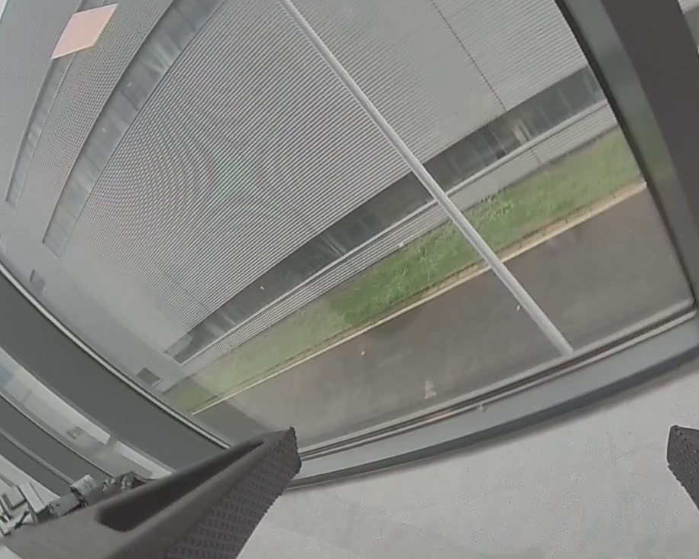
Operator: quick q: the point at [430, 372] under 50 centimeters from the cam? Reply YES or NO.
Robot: NO.
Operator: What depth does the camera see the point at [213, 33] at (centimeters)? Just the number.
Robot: 49.9
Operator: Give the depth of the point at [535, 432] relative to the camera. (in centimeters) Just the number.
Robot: 75.0
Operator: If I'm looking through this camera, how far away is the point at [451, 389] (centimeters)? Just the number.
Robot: 86.8
